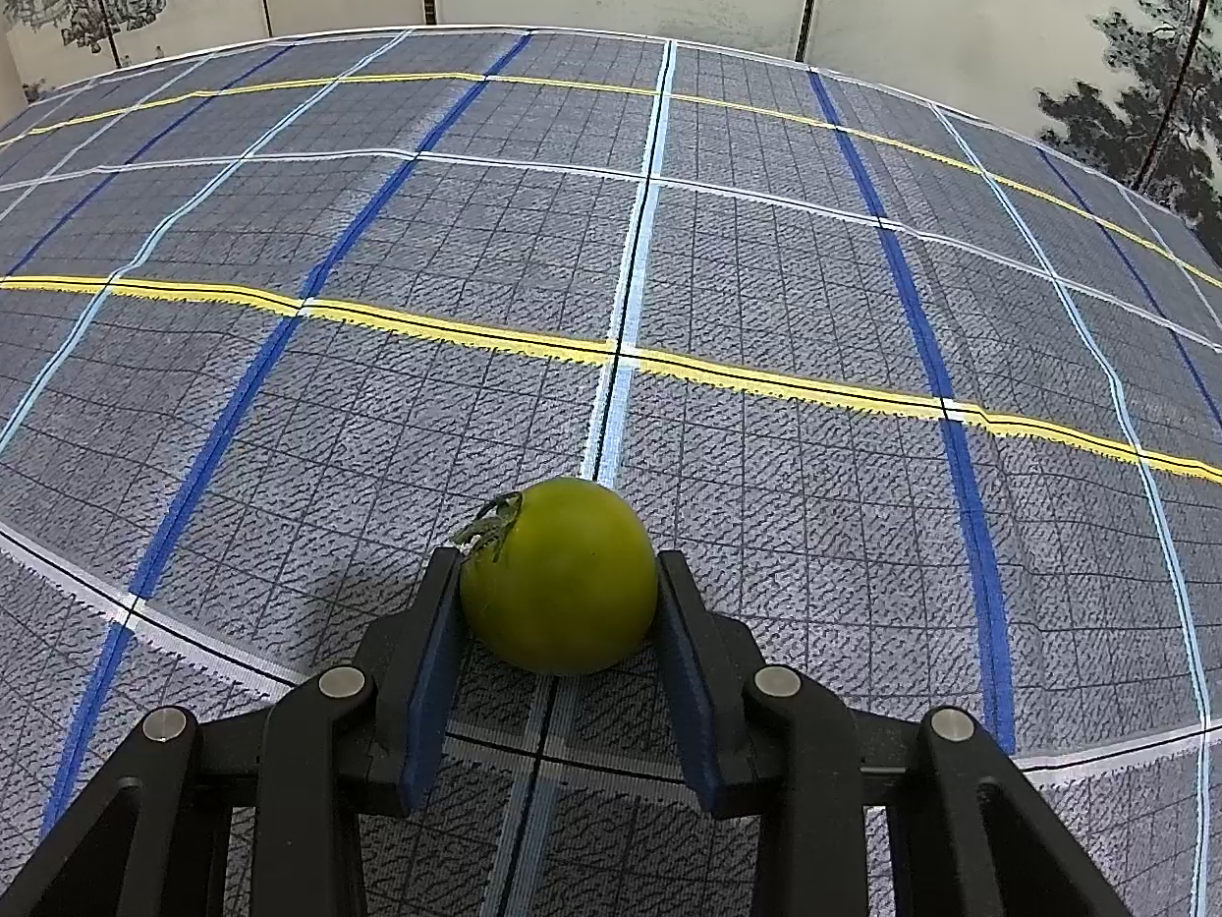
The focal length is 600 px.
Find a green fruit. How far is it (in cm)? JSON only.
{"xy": [561, 568], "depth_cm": 9.7}
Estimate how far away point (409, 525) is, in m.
0.14
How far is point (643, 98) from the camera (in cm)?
30.1
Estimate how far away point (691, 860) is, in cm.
8.9
